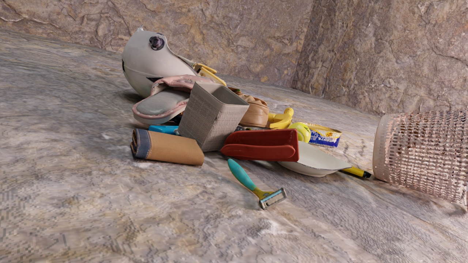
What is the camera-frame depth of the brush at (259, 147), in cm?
63.4
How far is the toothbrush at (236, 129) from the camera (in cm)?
77.1
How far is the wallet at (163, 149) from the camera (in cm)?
57.6
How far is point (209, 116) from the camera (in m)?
0.617
